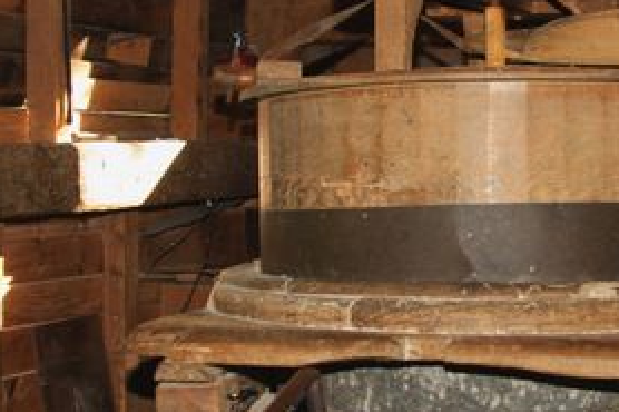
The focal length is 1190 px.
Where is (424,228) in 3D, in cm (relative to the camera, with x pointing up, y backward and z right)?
(-5, -277, 27)

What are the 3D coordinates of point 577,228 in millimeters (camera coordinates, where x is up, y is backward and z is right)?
(-53, -2721, 622)

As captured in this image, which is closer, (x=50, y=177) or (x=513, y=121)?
(x=513, y=121)

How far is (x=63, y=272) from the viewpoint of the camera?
5.03m

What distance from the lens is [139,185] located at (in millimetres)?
5047

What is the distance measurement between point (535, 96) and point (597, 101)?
0.50 feet

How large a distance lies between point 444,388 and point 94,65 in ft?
9.25

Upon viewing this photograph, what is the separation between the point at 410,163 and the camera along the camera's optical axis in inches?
110

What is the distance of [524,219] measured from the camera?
2.71m

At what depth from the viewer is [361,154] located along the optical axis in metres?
2.85

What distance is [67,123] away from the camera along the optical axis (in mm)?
4695

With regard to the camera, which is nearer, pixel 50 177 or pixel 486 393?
pixel 486 393

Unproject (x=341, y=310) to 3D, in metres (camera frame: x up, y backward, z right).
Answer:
(-0.23, -2.69, 0.07)

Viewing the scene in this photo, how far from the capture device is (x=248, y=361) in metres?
2.62

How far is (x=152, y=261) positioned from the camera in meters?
5.72

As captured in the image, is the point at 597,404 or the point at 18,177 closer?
the point at 597,404

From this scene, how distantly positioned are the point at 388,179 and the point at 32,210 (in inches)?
77.4

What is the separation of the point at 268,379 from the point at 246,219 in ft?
9.85

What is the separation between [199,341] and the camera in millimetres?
2681

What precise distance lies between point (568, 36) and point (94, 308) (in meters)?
2.49

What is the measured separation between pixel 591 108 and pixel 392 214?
1.74 feet
